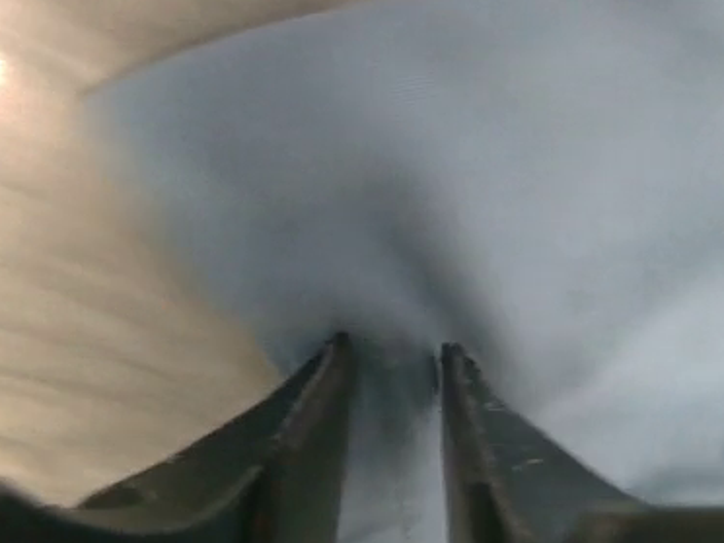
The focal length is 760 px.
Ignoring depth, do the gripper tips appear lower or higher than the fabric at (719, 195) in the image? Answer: lower
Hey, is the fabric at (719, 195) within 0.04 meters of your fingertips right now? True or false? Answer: false
